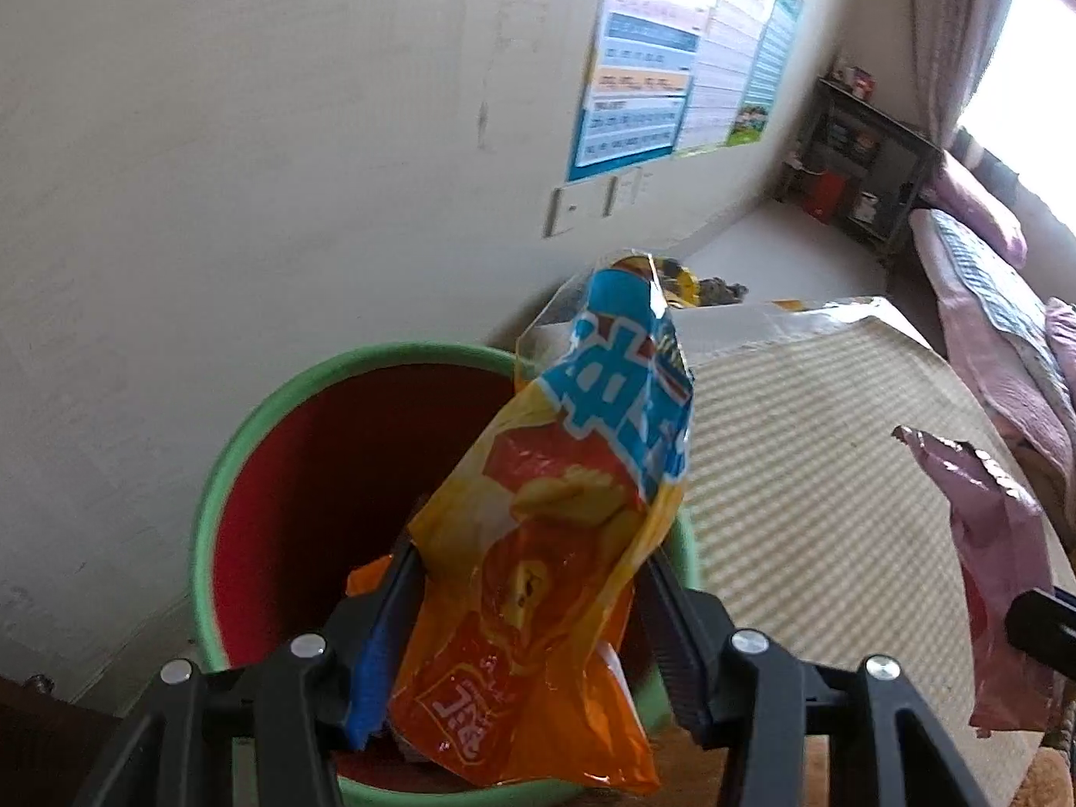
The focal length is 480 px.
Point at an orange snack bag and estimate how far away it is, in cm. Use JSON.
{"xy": [536, 535], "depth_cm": 9.4}
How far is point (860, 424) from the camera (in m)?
0.337
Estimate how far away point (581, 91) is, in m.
0.536
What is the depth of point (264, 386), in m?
0.452
